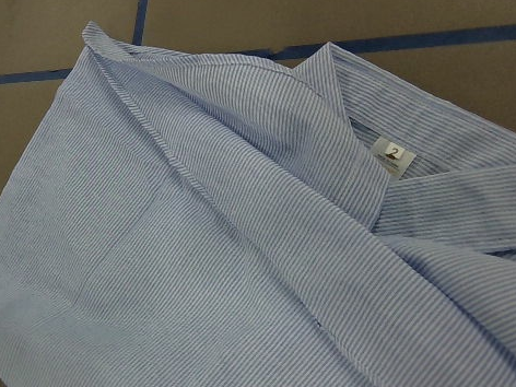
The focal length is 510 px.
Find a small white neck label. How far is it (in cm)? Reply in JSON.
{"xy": [394, 156], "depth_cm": 31.4}
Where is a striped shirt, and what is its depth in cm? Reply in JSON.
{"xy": [200, 273], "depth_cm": 35.4}
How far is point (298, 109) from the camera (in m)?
0.323
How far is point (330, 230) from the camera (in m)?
0.304
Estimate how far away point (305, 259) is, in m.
0.313
